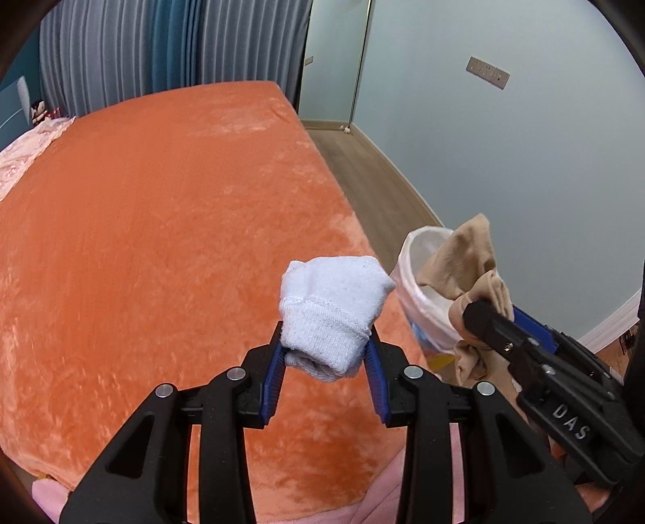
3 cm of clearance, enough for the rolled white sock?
No

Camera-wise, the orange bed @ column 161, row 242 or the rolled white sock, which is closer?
The rolled white sock

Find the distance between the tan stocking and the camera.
Approx. 13.6 cm

